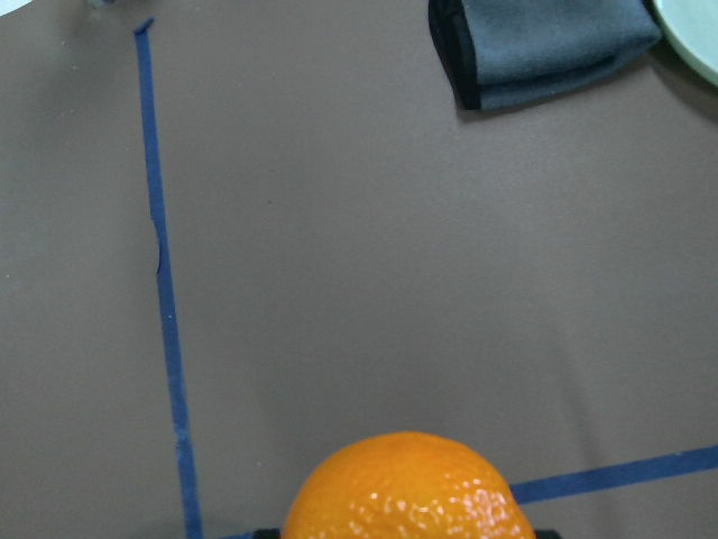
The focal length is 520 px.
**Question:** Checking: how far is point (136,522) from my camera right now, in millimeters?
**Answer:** 280 millimeters

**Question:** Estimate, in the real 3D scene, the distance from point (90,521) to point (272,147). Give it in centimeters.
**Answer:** 23.7 centimeters

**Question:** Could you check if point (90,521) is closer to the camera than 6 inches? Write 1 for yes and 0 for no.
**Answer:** 0

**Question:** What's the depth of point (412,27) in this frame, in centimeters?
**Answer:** 32.5 centimeters

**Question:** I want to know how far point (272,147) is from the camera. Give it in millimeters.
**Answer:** 322 millimeters

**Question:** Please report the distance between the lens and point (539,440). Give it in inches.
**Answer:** 10.0 inches

